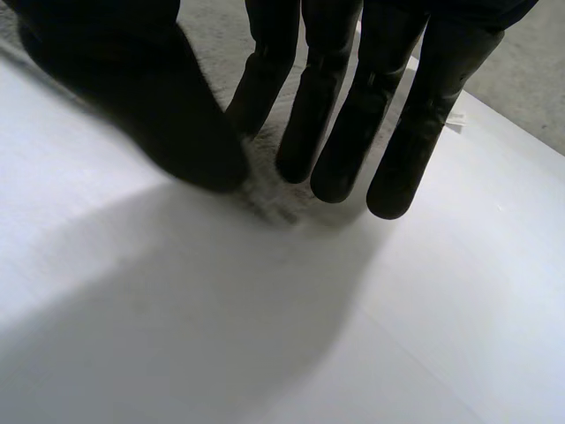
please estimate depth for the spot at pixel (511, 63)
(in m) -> 0.509
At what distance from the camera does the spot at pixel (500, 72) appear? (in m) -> 0.521
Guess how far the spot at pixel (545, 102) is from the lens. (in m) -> 0.503
